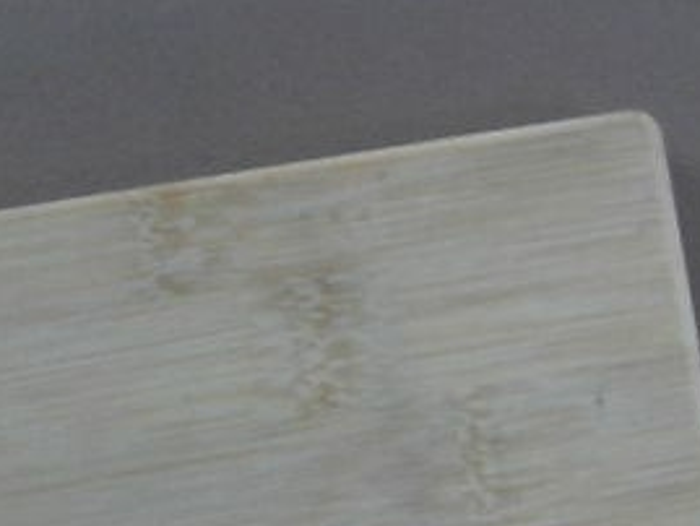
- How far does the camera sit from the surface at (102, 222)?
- Roughly 6.9 inches
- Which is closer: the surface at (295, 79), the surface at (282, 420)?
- The surface at (282, 420)
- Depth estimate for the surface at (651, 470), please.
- Roughly 6.3 inches
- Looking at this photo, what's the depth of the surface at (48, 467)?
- Roughly 6.7 inches
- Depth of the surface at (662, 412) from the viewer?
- Roughly 6.3 inches
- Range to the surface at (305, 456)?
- Roughly 6.5 inches
